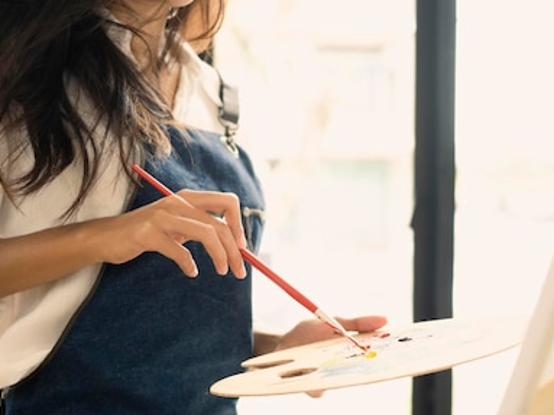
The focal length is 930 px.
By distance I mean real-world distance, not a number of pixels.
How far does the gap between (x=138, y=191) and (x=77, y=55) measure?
17 cm

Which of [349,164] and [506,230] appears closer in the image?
[506,230]

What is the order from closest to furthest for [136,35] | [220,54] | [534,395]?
[534,395], [136,35], [220,54]

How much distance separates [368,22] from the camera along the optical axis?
2783 millimetres

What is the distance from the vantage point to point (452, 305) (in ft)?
6.17

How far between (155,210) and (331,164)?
1958 mm

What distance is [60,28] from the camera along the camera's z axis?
1046 mm

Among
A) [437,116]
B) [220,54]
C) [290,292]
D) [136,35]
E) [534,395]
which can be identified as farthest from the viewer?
[220,54]

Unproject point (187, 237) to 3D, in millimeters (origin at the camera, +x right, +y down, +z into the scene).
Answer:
(-83, 28, 869)

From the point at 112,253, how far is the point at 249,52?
1.95 m

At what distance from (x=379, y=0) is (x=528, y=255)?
975 mm

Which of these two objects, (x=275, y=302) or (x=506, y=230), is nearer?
(x=506, y=230)

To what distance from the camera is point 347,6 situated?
9.11 feet

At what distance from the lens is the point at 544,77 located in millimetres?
1992

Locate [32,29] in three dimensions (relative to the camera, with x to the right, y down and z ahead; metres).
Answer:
(-0.27, -0.19, 1.03)

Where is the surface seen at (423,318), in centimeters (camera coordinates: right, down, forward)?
(30, 23, 188)

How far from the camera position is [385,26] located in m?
2.76

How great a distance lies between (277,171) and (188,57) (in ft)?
4.83

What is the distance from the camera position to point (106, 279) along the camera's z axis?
1048mm

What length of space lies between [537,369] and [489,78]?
5.29ft

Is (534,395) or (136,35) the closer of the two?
(534,395)

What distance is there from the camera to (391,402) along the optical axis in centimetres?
266

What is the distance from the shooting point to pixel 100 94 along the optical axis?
1069 mm
